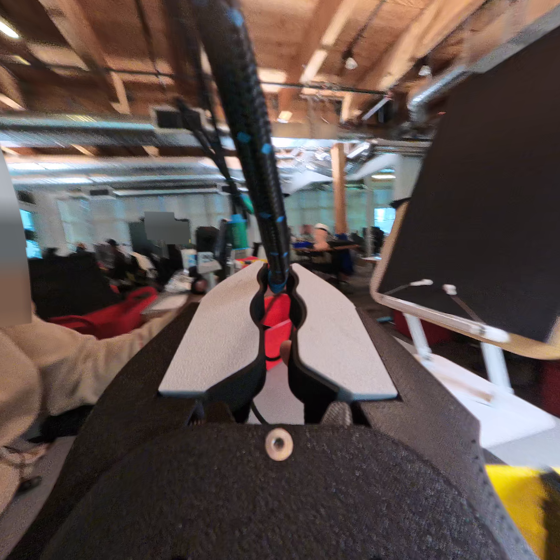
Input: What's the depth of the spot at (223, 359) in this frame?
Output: 7.2 cm
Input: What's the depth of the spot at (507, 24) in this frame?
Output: 217.9 cm
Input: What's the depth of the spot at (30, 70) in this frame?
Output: 301.1 cm
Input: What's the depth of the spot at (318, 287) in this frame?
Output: 10.6 cm
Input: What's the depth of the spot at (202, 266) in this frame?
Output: 36.1 cm
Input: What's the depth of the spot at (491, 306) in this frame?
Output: 31.2 cm
